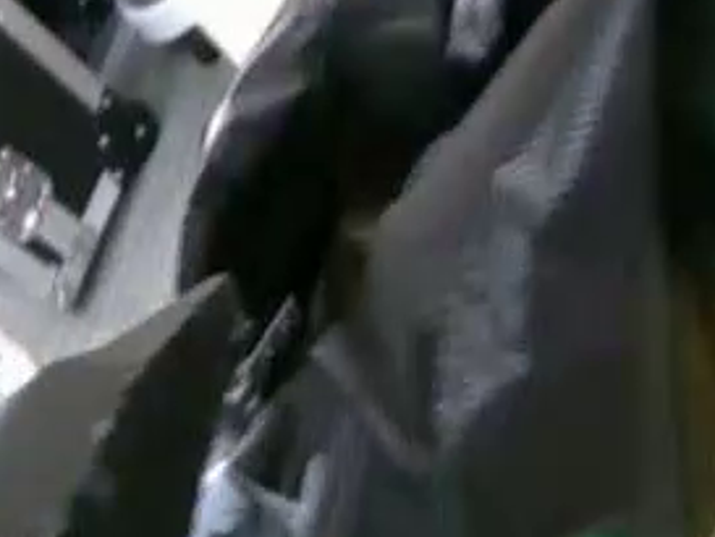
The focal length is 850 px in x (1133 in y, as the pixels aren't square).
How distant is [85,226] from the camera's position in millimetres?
1244

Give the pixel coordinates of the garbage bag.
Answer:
(527, 326)

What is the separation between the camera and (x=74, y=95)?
1233mm

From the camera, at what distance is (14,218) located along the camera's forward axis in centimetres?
118.5

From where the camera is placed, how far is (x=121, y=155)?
50.25 inches
